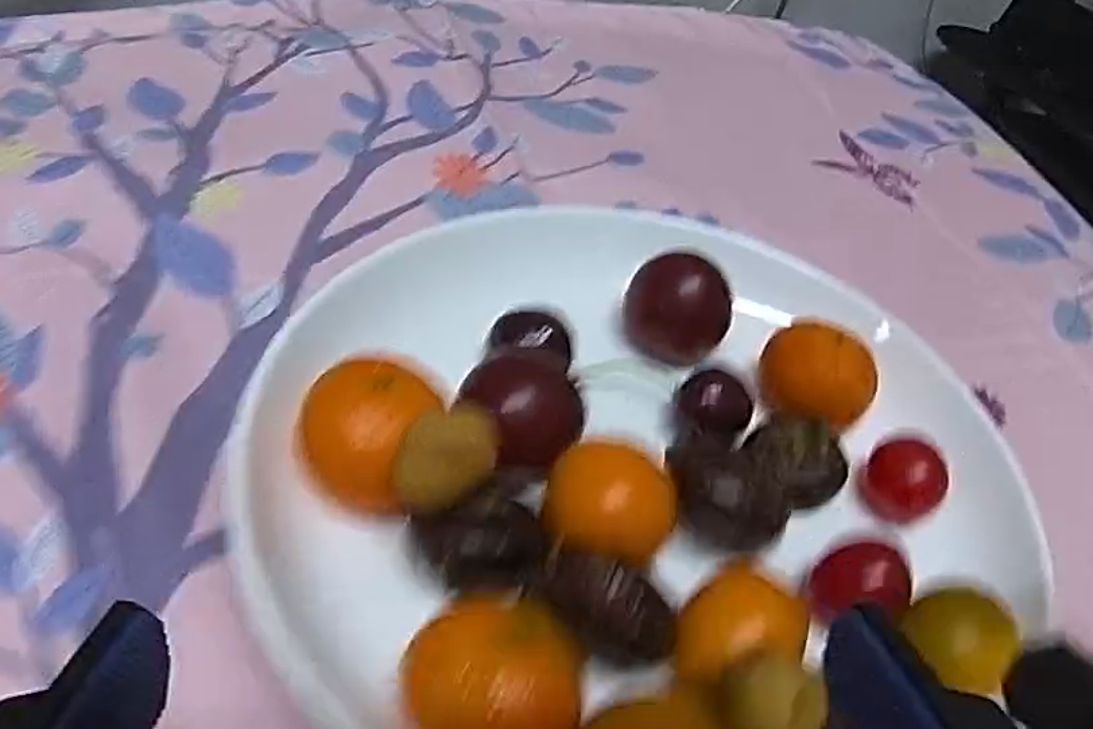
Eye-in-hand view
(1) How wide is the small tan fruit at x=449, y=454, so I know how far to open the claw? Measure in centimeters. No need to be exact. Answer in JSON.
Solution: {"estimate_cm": 3}
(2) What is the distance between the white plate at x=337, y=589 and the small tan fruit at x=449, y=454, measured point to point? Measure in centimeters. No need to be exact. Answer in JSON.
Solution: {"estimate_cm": 5}
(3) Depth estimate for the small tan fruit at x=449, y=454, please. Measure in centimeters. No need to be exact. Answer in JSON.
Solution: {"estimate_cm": 21}
